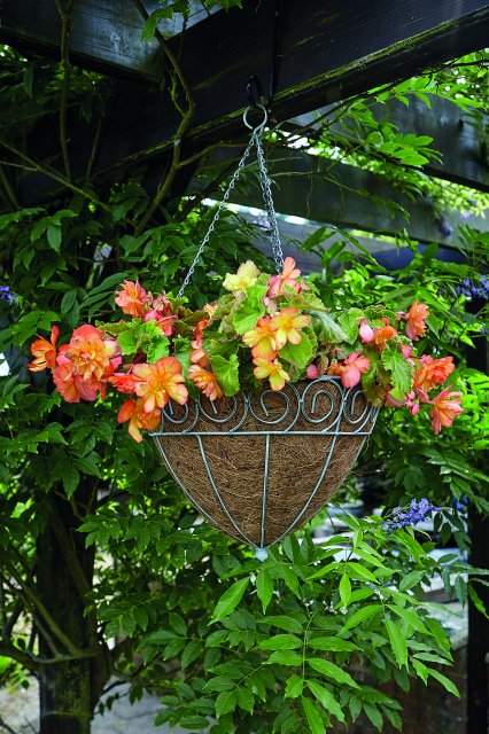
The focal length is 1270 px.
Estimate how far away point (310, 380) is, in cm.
185.3
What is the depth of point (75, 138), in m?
2.97
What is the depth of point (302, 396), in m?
1.84
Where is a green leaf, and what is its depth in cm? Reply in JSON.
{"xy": [397, 642], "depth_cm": 219.7}
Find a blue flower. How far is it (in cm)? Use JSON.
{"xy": [409, 515], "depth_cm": 254.7}
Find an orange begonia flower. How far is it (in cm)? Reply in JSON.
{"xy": [92, 353], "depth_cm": 189.5}
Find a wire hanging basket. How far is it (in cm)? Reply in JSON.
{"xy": [264, 432], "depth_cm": 184.4}
